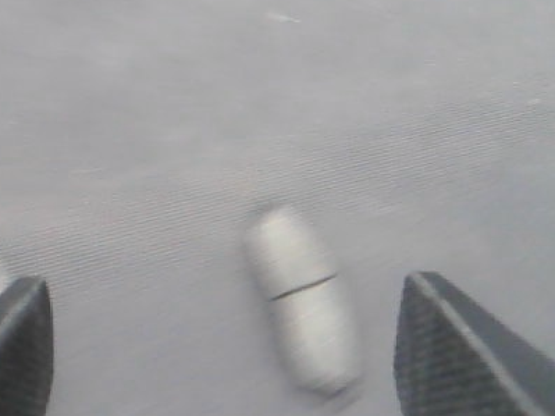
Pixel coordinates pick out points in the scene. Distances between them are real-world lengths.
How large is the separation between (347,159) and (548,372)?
0.351 metres

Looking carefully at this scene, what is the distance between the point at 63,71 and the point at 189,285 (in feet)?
0.553

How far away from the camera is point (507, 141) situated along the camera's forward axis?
467 mm

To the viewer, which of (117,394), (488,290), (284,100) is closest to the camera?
(117,394)

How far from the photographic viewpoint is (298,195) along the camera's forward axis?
425 mm

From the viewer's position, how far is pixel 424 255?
1.379 ft

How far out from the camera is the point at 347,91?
0.466 metres

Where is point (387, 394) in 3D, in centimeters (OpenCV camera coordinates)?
(5.7, 9.8, 38.1)

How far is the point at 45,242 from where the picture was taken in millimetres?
386

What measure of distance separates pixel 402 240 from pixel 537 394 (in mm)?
337

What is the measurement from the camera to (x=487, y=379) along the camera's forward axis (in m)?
0.094

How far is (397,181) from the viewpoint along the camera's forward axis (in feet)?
1.443

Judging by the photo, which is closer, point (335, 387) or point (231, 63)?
point (335, 387)

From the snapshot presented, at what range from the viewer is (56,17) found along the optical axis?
457mm

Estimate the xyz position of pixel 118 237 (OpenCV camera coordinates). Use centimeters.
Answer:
(-9.2, 1.7, 39.4)

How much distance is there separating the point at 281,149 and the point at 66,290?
6.17 inches

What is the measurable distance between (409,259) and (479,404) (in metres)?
0.326

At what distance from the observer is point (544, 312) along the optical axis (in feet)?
1.366

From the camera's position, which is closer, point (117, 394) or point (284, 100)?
point (117, 394)

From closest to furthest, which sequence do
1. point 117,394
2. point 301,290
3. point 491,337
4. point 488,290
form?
point 491,337, point 117,394, point 301,290, point 488,290

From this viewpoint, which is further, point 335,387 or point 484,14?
point 484,14

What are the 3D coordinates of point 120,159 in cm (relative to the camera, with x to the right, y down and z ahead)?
(-9.7, -3.0, 41.7)

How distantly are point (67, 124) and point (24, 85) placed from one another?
0.042 meters
